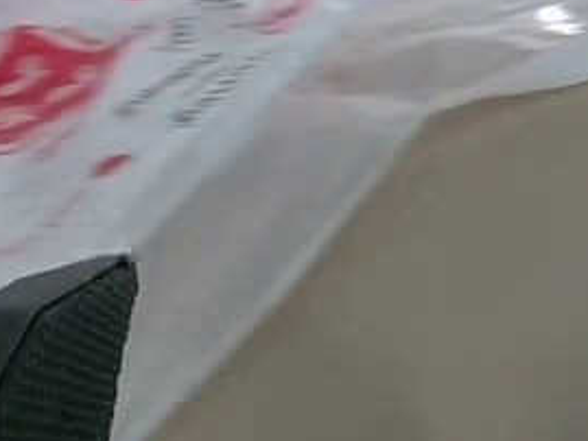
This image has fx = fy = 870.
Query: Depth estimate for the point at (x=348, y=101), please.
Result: approximately 0.260 m
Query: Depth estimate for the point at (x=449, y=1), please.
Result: approximately 0.285 m
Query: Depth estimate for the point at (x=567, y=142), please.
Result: approximately 0.235 m
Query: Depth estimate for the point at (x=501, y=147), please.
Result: approximately 0.246 m
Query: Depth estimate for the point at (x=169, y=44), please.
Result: approximately 0.266 m
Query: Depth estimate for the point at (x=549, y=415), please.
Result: approximately 0.154 m
